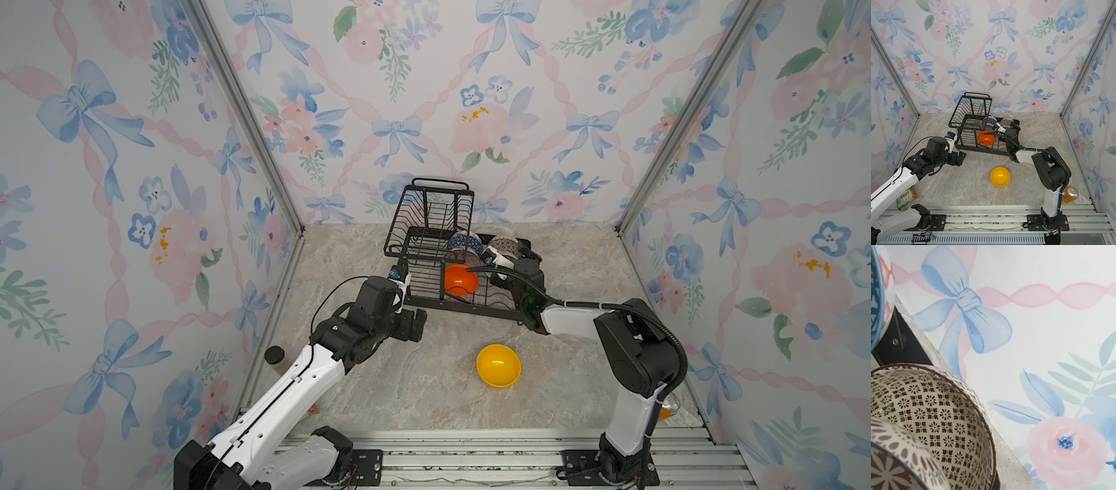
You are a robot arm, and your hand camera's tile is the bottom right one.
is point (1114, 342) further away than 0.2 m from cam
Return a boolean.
True
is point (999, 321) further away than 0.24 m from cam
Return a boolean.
True
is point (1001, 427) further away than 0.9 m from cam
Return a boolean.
False
